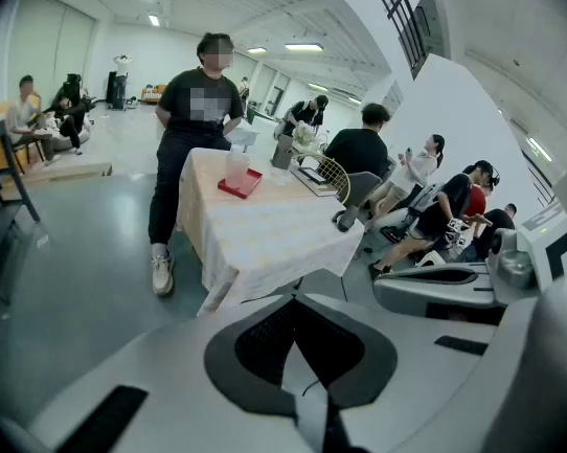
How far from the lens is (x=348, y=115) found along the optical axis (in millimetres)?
4222

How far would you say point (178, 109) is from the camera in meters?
0.723

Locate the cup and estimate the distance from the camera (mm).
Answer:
(235, 170), 459 mm

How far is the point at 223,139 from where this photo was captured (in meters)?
0.967

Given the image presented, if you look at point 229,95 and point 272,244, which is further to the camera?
point 229,95

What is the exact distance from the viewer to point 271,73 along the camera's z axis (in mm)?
4370

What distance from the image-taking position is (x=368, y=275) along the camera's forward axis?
1.416 meters

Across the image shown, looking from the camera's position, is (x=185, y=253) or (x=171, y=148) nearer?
(x=171, y=148)

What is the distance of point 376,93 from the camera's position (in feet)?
6.314

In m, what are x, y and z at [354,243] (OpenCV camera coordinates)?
(0.306, 0.075, 0.647)

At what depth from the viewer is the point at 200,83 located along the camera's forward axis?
685 millimetres

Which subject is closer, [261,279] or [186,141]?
[261,279]

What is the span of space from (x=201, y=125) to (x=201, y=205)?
0.770 metres

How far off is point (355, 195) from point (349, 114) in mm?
4717

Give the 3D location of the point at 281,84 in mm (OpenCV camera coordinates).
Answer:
(-127, -5303, 4630)

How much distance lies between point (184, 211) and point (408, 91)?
4.288 meters

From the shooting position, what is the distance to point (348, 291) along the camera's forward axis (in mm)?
1185

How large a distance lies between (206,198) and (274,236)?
218 mm

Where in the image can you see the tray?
[247, 187]
